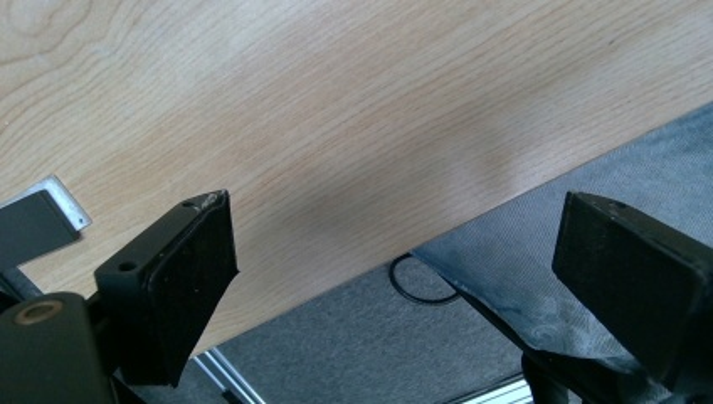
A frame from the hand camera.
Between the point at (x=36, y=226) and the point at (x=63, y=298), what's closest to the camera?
point at (x=63, y=298)
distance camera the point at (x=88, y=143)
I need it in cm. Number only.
12.0
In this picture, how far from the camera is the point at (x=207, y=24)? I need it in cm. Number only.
10.6
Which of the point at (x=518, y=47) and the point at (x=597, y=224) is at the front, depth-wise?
point at (x=597, y=224)
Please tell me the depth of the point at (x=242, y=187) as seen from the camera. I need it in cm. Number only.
12.2
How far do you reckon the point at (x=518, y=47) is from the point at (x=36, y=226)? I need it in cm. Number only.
17.2
